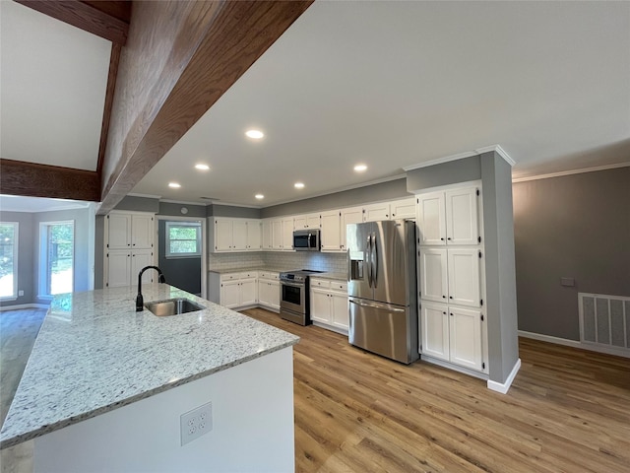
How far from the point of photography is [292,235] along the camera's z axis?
559cm

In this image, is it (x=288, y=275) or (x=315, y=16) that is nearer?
(x=315, y=16)

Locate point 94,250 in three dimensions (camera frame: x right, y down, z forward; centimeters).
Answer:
(-373, 24, 439)

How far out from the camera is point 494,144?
8.41 ft

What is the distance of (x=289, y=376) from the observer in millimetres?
1428

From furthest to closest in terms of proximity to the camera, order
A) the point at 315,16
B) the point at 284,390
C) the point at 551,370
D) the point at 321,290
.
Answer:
the point at 321,290, the point at 551,370, the point at 284,390, the point at 315,16

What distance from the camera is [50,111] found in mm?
2064

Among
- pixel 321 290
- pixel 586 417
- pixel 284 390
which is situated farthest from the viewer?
pixel 321 290

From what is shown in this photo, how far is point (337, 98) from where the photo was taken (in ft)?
5.67

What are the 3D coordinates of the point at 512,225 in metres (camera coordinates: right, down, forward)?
(2.34, -0.13, 3.08)

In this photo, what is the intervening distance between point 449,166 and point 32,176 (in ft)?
16.0

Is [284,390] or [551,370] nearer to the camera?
[284,390]

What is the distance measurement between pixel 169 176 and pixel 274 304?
10.8 ft

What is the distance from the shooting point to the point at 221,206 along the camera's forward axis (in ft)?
19.5

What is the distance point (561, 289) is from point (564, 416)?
2.20 m

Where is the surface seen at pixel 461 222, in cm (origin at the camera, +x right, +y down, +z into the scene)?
(163, -16, 290)

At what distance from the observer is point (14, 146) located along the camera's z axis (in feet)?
8.46

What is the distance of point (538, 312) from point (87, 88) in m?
5.81

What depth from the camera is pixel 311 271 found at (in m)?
5.47

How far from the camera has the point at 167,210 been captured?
5543mm

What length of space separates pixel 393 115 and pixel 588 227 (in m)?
3.57

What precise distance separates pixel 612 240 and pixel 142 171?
5.37 meters
